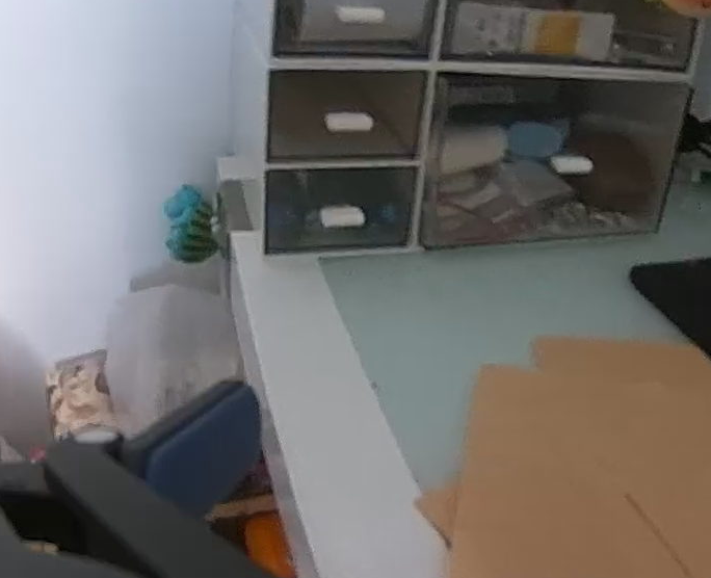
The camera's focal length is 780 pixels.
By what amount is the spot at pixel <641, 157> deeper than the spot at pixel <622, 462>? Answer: About 5.5 inches.
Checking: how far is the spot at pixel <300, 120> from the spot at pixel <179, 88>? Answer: About 6.6 inches.
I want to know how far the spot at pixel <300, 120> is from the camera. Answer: About 13.0 inches.
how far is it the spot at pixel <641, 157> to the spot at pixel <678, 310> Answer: About 3.8 inches.
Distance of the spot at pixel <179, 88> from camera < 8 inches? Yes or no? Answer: No.
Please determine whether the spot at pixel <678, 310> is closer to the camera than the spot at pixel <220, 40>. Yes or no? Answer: Yes.
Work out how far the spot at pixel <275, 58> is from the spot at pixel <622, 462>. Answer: About 8.3 inches.
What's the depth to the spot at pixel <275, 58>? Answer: About 12.3 inches.
